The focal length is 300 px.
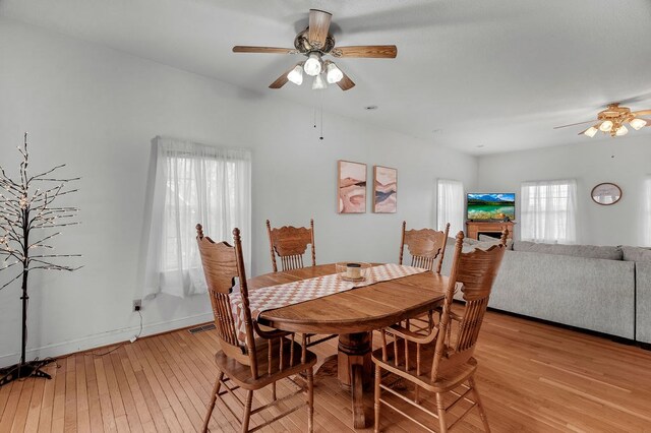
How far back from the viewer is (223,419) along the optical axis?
175 cm

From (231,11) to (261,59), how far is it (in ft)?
2.23

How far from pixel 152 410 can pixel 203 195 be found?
1906 mm

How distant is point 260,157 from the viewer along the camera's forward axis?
142 inches

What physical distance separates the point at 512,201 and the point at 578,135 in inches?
71.4

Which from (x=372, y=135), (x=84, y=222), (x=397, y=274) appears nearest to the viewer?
(x=397, y=274)

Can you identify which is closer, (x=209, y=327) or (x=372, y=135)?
(x=209, y=327)

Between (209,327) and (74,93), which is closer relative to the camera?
(74,93)

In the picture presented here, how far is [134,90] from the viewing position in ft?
9.16

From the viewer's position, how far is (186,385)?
2.09 metres

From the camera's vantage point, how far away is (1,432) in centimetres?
164

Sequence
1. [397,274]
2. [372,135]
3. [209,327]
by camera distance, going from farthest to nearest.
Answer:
[372,135] > [209,327] > [397,274]

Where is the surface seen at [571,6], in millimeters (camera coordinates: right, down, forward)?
(1682, -1438, 2033)

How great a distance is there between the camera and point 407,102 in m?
3.89

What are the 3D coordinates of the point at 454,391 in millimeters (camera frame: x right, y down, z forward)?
(847, 1155, 1955)

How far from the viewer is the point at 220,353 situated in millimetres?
1608

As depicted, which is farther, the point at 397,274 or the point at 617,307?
the point at 617,307

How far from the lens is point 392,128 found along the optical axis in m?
5.19

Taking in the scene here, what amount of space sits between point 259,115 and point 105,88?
59.6 inches

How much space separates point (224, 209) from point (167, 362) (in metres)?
1.51

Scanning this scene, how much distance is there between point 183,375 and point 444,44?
337 centimetres

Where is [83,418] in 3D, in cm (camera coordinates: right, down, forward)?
(-143, 119, 175)

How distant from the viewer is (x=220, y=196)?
3203 millimetres
